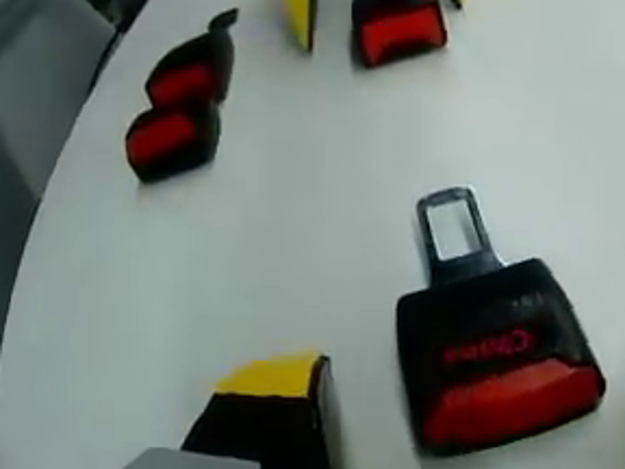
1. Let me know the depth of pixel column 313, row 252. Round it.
About 18 cm
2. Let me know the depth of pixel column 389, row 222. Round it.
About 18 cm
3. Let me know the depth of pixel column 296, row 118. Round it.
About 25 cm
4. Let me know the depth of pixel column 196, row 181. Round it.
About 25 cm
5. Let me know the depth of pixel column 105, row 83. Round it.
About 43 cm
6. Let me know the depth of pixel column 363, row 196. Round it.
About 19 cm
